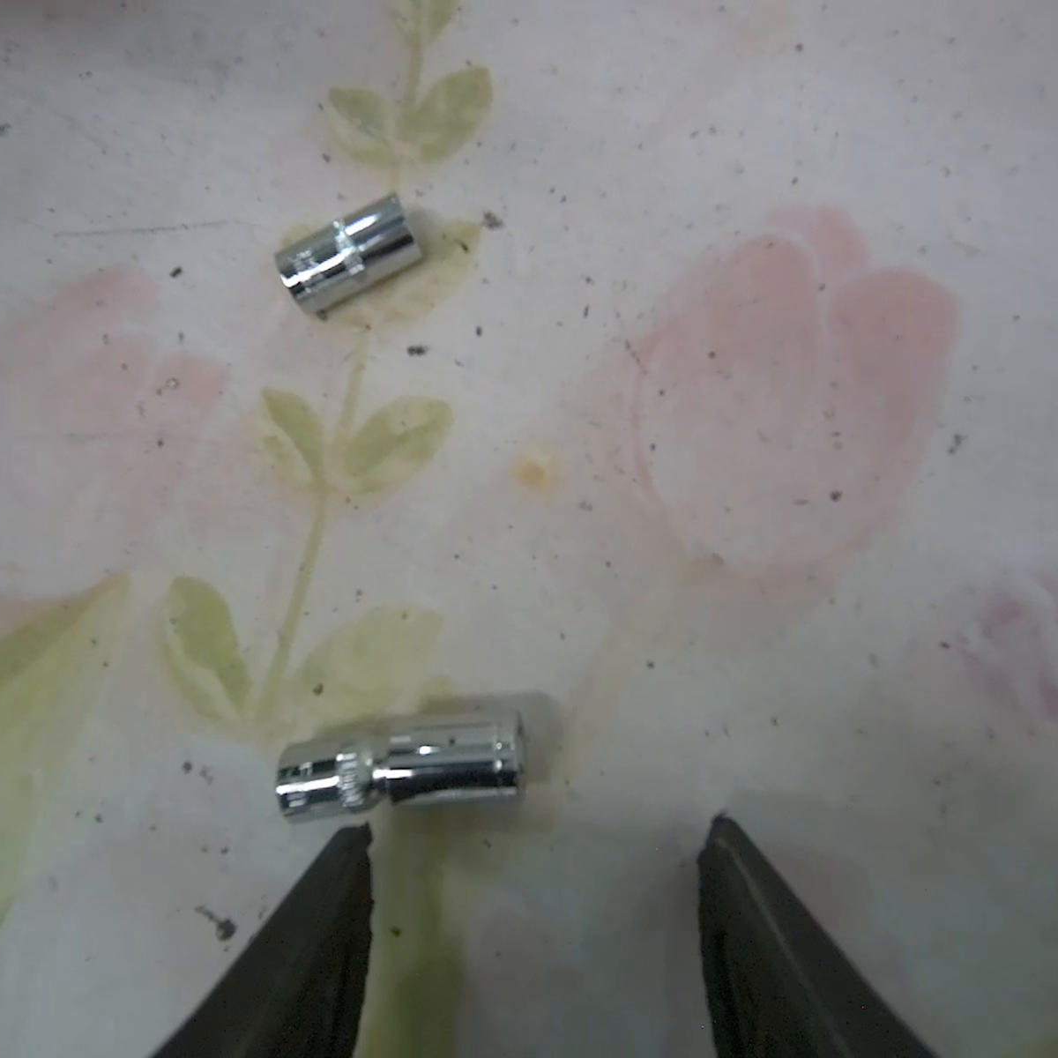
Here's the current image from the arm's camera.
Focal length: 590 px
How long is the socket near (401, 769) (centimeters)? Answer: 4.4 centimeters
